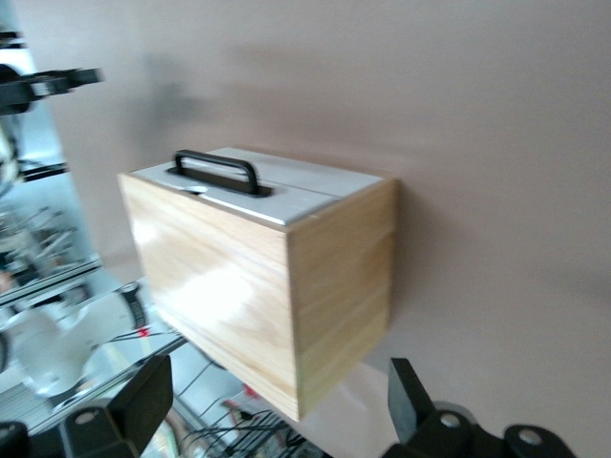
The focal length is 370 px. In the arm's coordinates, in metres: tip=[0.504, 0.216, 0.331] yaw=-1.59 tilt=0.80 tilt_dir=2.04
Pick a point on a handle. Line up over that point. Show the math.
Handle: at (251, 186)
Spot straight below the gripper: (504, 182)
Error right in the picture ~ -0.225 m
Error up in the picture ~ -0.015 m
Picture right, in the arm's axes = (cos(yaw), sin(yaw)) = (cos(-1.59), sin(-1.59)) = (-0.019, -1.000)
Picture up, in the arm's axes = (-sin(yaw), cos(yaw)) = (1.000, -0.019)
Move = error right * picture right + error up * picture up = -0.225 * (-0.019, -1.000) + (-0.015) * (1.000, -0.019) = (-0.011, 0.225) m
New position = tip + move = (0.504, 0.216) + (-0.011, 0.225) = (0.493, 0.441) m
Distance to move = sqrt((-0.011)**2 + 0.225**2) = 0.225 m
Lined up already (within 0.02 m)? 0.225 >= 0.02, so no
